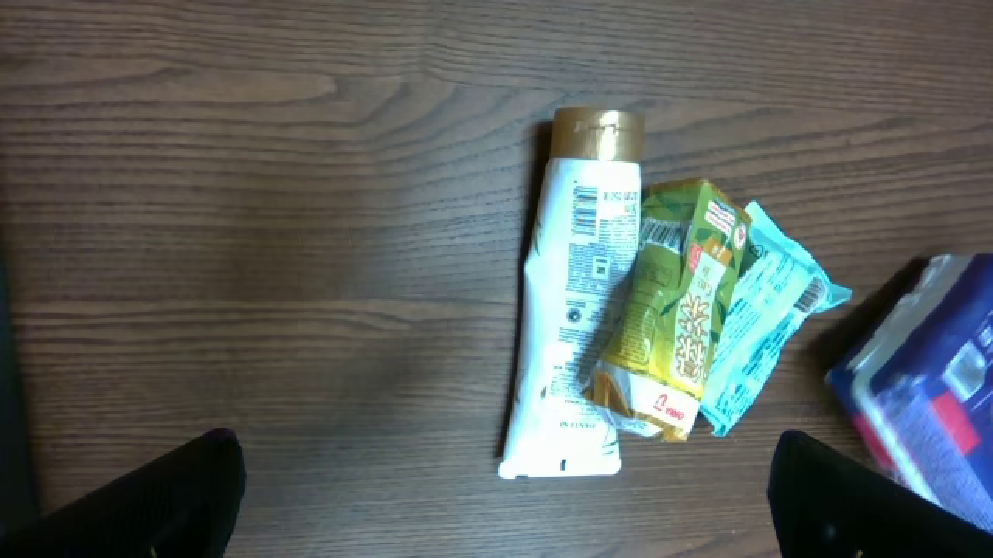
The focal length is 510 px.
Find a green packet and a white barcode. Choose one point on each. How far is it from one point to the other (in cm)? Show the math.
Green packet: pixel (653, 365), depth ≈ 24.3 cm
White barcode: pixel (584, 194), depth ≈ 25.8 cm
Difference across the image ≈ 9.0 cm
Depth difference = 25.8 - 24.3 = 1.5 cm
Straight-line distance = √(difference across the image² + depth difference²) = √(9.0² + 1.5²) = 9.1 cm
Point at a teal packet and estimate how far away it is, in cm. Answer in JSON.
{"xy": [784, 289], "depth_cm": 29.3}
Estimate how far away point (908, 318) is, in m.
0.308
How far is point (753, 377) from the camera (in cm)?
29.9
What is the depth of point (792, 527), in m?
0.084
